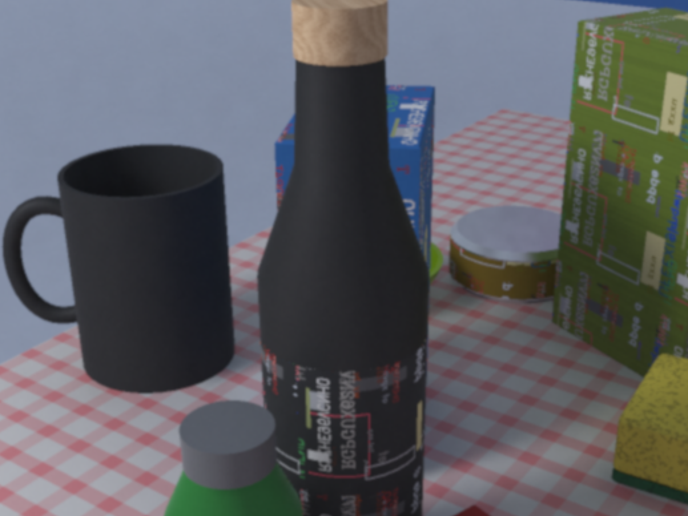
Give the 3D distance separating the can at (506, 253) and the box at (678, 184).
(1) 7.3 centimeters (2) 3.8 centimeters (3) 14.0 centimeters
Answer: (3) 14.0 centimeters
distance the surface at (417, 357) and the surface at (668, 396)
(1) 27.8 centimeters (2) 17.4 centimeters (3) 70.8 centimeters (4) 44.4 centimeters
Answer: (2) 17.4 centimeters
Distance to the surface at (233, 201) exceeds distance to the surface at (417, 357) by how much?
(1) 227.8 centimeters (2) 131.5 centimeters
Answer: (1) 227.8 centimeters
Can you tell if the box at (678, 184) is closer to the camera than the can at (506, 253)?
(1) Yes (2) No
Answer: (1) Yes
